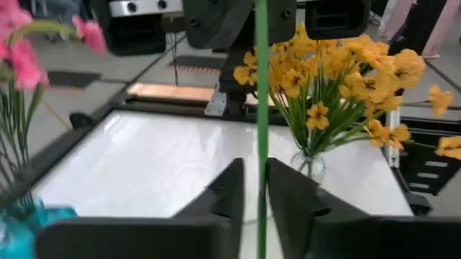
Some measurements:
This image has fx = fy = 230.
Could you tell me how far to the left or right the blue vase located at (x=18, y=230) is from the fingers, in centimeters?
left by 27.2
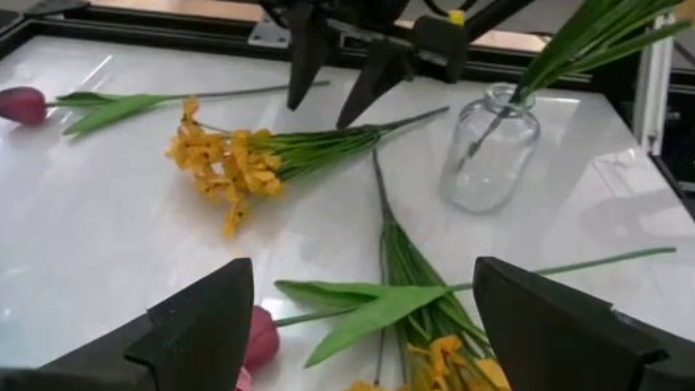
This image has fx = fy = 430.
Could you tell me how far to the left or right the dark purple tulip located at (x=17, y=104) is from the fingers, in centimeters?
left by 29.8
